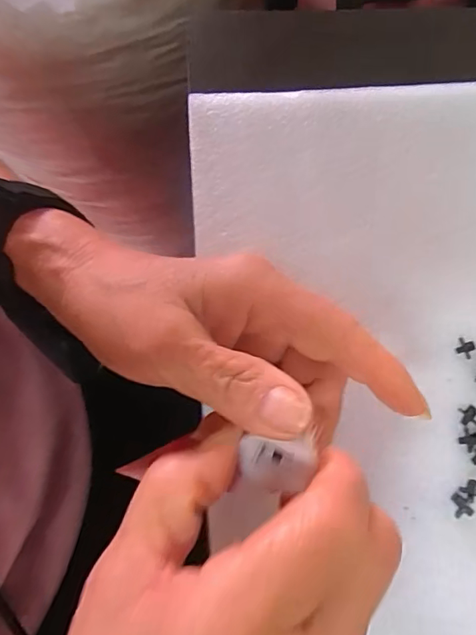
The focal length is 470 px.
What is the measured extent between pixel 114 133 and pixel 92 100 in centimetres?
6.4

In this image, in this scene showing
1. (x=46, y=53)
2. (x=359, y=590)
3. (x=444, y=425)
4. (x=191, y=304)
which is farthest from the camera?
(x=46, y=53)

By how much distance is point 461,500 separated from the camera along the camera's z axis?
21.8 cm

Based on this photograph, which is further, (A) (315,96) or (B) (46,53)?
(B) (46,53)

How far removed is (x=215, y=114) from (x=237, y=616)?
0.763 feet

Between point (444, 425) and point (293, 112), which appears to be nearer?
point (444, 425)

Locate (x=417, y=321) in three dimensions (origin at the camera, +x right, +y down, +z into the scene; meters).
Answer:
(0.093, 0.001, 0.233)

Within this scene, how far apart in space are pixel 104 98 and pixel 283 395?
1.438 feet

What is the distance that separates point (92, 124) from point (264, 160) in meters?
0.344

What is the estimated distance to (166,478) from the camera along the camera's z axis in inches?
6.60

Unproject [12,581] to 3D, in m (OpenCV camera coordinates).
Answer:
(-0.121, 0.142, 0.322)

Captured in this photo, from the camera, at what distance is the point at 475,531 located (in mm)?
217

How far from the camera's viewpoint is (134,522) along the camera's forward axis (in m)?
0.164

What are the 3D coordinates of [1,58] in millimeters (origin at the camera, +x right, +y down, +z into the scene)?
(-197, -224, 405)

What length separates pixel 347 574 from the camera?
0.452 feet

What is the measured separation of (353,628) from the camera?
14.0 cm

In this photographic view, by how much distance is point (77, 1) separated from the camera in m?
0.344

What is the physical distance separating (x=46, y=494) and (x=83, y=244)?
0.185 m

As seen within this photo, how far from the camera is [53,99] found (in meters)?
0.477

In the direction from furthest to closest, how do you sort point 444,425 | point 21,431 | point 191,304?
point 21,431 > point 444,425 > point 191,304

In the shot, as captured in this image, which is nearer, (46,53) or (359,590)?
(359,590)

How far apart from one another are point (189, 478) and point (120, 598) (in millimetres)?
33

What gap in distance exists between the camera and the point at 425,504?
0.222 meters
